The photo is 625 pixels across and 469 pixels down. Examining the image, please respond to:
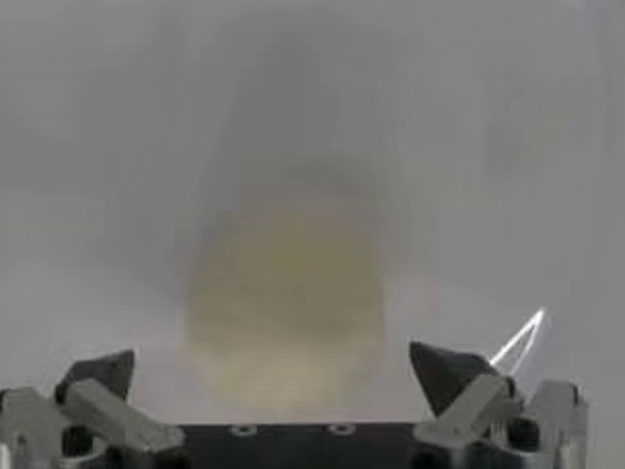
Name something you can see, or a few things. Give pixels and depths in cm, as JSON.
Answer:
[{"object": "bun", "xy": [282, 299], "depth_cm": 27.7}]

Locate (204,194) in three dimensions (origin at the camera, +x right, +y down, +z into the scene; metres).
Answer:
(-0.042, -0.016, 0.260)

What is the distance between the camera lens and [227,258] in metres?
0.266

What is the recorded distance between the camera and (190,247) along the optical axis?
0.260 meters

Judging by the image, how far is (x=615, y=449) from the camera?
14.14 inches

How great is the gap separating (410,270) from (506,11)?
0.116m

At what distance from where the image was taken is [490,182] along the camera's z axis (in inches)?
11.91

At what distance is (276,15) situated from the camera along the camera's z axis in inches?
10.31

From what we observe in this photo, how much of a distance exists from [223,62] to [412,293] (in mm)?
126

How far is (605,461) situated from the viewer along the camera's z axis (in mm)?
357

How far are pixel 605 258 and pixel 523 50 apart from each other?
11.4 cm

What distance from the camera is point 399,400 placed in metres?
0.302

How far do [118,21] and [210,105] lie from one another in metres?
0.046

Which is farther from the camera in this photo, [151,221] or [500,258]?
[500,258]

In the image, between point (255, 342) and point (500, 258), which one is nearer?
point (255, 342)

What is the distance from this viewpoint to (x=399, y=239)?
29.4cm

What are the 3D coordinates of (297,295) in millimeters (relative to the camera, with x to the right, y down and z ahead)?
(-7, 25, 279)

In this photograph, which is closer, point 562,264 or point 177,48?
point 177,48
